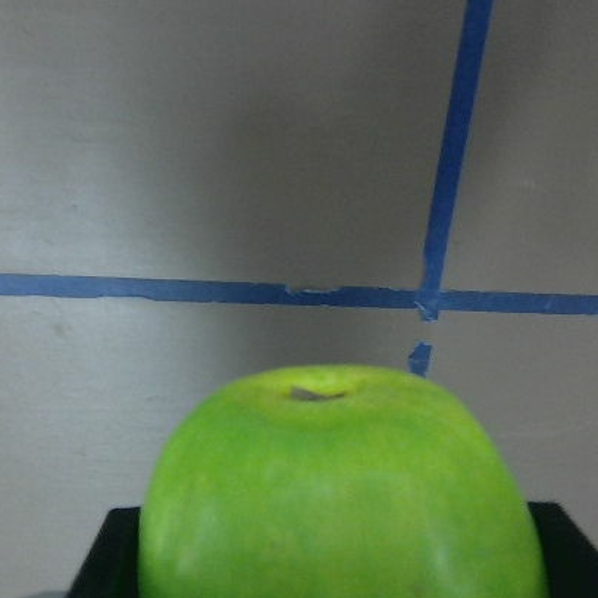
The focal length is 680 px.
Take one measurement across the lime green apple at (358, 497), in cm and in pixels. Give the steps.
Real size ~ 8.3 cm
Opposite edges: (146, 497), (522, 497)
Apparent size = 522 - 146 = 376 px
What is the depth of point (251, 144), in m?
0.268
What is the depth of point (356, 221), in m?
0.284
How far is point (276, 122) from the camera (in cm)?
26.5
